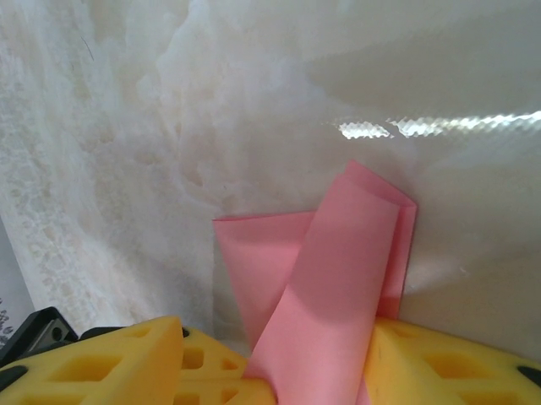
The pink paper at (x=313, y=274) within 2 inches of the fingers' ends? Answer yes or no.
yes
